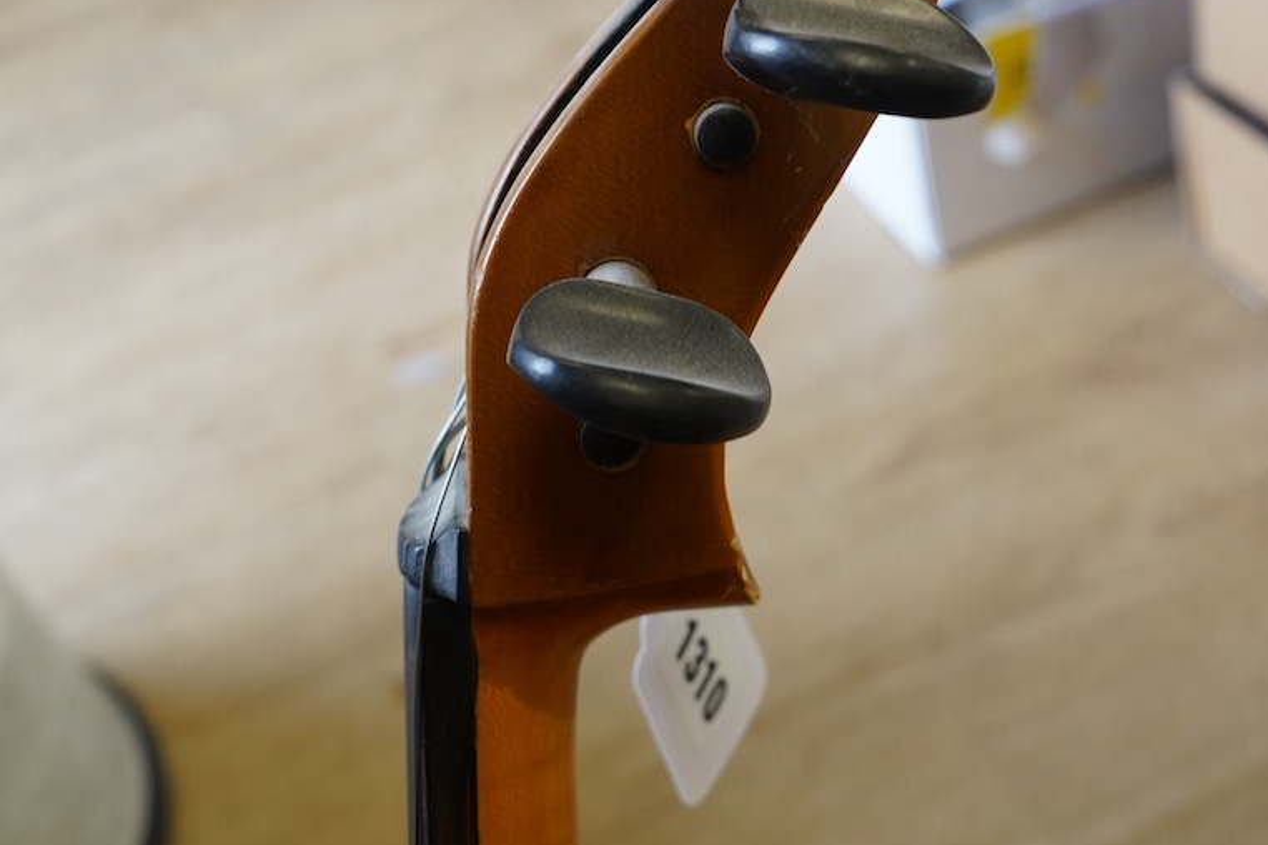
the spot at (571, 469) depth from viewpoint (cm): 57
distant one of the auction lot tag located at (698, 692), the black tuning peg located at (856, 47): auction lot tag
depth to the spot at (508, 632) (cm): 58
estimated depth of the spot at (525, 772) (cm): 59
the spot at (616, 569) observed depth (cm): 57
